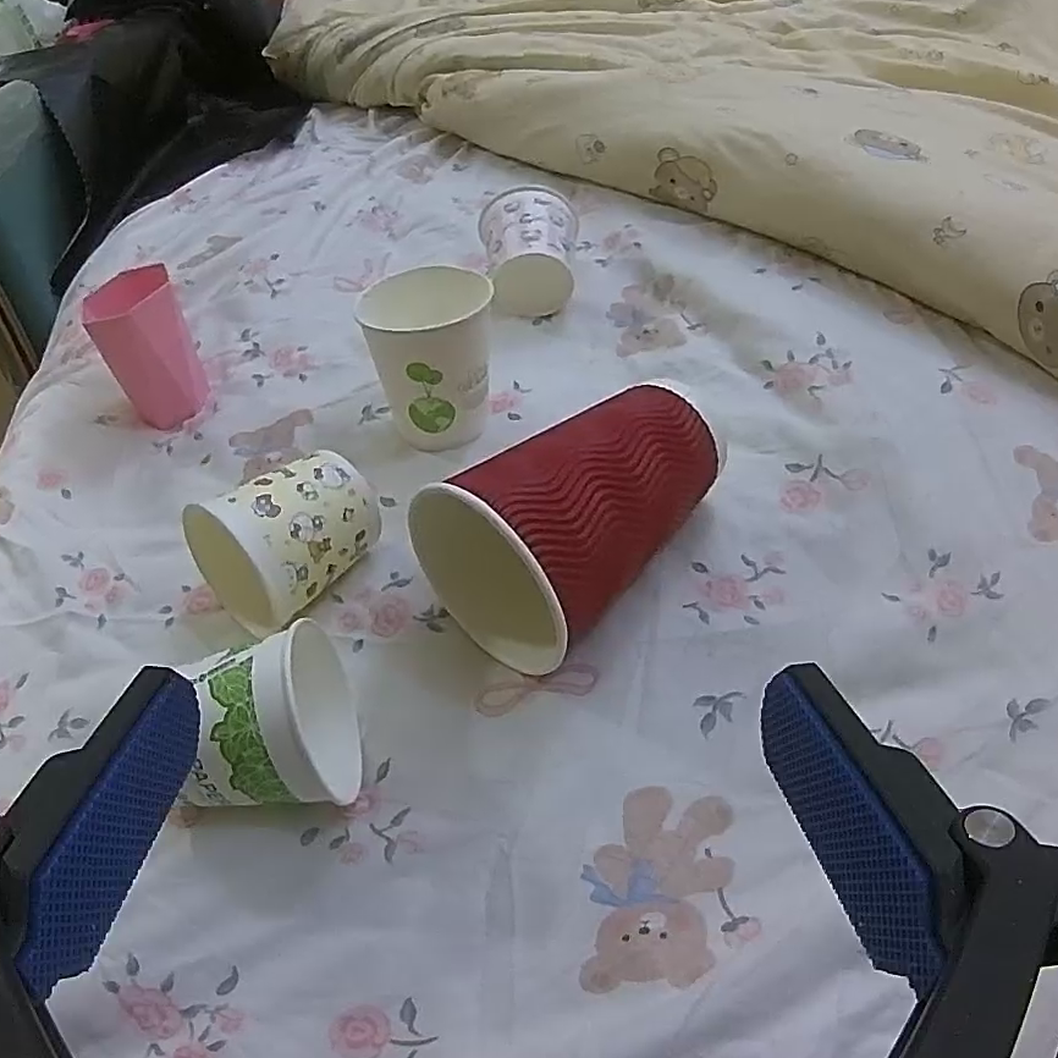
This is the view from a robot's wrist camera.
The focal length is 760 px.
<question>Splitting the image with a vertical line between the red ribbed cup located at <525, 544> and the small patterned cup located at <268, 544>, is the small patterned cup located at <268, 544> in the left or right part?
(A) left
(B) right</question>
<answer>A</answer>
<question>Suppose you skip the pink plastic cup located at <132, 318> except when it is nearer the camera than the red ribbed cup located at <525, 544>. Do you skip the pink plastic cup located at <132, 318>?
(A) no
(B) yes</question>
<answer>B</answer>
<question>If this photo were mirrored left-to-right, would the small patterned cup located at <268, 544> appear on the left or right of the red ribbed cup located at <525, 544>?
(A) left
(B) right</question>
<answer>B</answer>
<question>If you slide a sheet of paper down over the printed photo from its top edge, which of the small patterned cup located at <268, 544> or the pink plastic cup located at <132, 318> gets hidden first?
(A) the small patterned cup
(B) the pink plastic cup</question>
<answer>B</answer>
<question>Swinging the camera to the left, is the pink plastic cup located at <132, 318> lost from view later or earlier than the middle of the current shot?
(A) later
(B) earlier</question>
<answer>A</answer>
